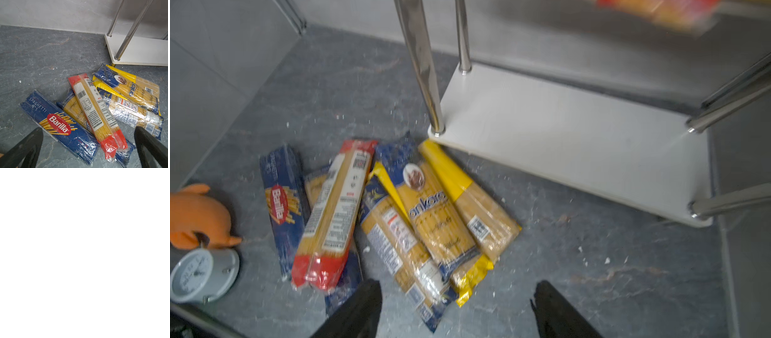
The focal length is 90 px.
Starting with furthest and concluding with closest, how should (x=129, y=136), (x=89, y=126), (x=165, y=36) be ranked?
1. (x=165, y=36)
2. (x=129, y=136)
3. (x=89, y=126)

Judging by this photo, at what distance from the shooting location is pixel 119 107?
0.344 metres

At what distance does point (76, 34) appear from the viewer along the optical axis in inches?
22.01

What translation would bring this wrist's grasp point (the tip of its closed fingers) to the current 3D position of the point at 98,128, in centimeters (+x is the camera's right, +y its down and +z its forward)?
(3.6, 7.0, 17.1)

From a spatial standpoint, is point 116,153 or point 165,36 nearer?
point 116,153

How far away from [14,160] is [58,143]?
0.264 metres

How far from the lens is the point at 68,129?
278 mm

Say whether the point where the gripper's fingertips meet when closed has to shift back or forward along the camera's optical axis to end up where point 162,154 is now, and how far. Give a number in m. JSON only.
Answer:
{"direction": "back", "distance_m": 0.036}

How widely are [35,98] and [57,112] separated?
8.4 centimetres

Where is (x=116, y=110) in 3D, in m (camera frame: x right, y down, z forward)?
(0.120, 0.091, 0.341)

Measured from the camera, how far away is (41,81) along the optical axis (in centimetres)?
38.5

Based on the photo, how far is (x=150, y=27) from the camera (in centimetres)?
64.4

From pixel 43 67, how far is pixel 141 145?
0.422 meters

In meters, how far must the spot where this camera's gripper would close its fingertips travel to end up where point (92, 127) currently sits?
0.193

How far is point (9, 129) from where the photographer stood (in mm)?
299

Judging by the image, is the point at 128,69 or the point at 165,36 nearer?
the point at 128,69

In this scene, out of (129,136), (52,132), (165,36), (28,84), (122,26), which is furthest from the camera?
(165,36)

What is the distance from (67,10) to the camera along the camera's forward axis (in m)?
0.499

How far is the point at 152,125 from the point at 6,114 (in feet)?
1.624

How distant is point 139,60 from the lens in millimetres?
436

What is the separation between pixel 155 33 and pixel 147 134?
2.932 ft

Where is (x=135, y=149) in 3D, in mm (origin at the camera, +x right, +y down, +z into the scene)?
(178, 207, 321)

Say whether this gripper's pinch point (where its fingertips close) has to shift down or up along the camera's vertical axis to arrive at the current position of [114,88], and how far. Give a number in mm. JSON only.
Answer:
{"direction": "up", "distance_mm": 29}

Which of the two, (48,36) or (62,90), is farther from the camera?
(48,36)

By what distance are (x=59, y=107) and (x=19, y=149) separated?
0.865 ft

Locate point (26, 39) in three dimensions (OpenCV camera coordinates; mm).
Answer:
(-288, -208, 479)

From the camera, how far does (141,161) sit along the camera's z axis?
8.3 cm
